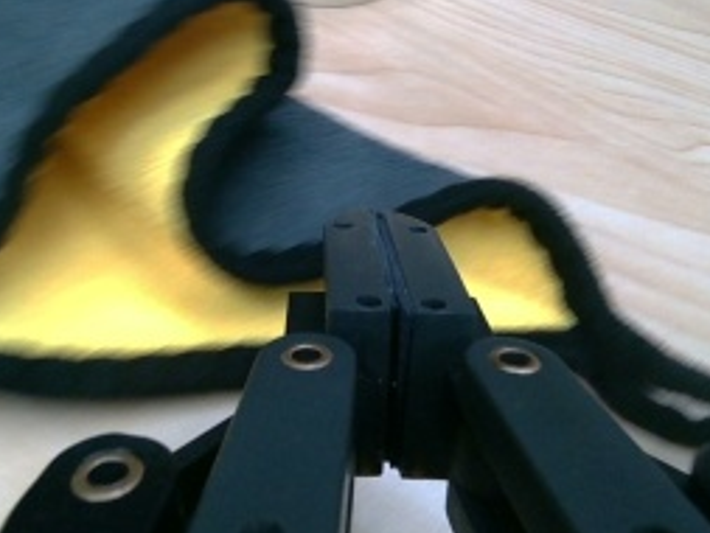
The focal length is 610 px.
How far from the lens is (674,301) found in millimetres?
162

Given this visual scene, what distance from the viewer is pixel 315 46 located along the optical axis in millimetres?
196

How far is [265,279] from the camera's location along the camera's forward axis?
0.12 metres

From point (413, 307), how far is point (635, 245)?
0.383ft

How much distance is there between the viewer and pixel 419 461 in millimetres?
80

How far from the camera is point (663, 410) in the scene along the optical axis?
0.433 feet

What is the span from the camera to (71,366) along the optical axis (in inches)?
4.36

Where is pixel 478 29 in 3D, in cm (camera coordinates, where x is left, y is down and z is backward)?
(-4.3, -8.4, -21.4)

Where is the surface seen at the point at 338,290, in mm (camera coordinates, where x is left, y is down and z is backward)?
(2, 3, -81)

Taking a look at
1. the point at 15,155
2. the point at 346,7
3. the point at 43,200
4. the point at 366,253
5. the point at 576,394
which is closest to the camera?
the point at 576,394

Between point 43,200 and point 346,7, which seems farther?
point 346,7

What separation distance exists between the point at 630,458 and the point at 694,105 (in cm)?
19.0

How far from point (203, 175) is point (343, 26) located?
0.10 meters

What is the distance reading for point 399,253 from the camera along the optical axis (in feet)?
0.30

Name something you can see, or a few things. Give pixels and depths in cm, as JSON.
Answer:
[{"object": "black hem", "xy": [489, 203], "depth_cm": 15.6}]

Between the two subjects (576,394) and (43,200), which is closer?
(576,394)

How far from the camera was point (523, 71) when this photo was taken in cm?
20.5

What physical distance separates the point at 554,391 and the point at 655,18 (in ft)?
0.73
